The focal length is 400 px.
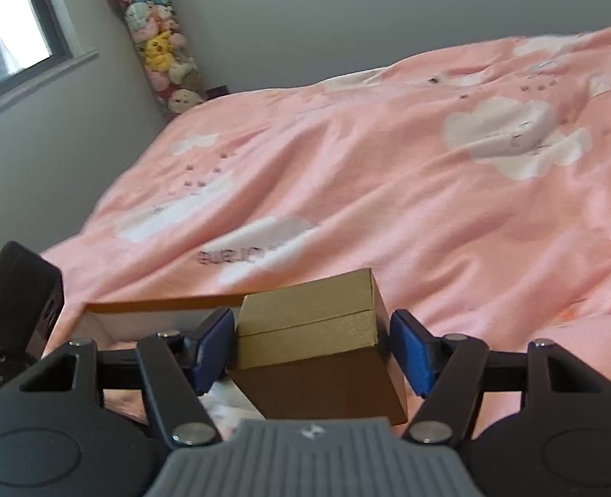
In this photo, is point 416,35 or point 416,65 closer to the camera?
point 416,65

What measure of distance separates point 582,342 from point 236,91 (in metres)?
2.100

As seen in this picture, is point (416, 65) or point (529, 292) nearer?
point (529, 292)

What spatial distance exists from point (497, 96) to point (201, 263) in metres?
0.463

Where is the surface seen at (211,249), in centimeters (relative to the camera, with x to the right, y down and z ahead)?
(-11.8, 0.2, 49.7)

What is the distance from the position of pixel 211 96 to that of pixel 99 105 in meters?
0.661

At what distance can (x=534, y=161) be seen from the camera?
43.6cm

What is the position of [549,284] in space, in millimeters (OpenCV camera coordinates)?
(221, 36, 318)

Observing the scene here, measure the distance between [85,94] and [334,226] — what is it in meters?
1.666

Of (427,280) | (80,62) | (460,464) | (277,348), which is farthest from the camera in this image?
(80,62)

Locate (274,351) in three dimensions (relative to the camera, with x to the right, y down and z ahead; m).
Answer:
(-0.010, 0.033, 0.128)

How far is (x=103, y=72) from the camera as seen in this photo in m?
1.632

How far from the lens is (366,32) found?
1.665m

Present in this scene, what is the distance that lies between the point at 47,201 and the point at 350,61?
1.504 metres

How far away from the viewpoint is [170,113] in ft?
6.461

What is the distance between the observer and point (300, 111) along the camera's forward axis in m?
0.795

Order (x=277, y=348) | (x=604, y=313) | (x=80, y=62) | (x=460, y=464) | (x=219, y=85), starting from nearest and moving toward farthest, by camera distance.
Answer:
(x=460, y=464)
(x=277, y=348)
(x=604, y=313)
(x=80, y=62)
(x=219, y=85)

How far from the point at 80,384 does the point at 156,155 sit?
35.87 inches

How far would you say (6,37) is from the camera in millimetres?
1287

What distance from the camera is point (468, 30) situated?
151.9cm

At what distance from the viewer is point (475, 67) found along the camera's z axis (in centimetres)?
75.3

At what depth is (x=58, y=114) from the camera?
142.8 centimetres

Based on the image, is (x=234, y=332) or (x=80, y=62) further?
(x=80, y=62)
